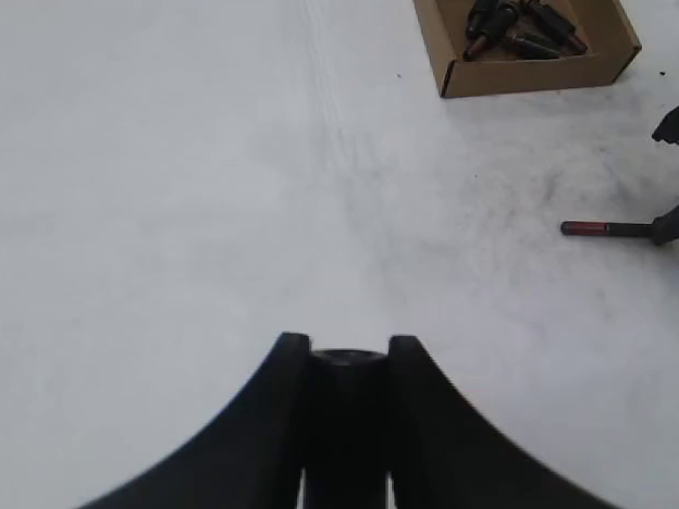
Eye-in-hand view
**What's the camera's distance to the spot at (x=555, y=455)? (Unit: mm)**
About 319 mm.

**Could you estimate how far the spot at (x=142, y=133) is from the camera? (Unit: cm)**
About 40.5 cm.

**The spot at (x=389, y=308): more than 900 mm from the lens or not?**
No.

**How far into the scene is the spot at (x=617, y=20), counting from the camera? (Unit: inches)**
About 16.8 in.

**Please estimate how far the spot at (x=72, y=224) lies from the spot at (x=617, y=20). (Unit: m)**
About 0.444 m.

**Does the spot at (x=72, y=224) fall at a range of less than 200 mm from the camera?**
No.

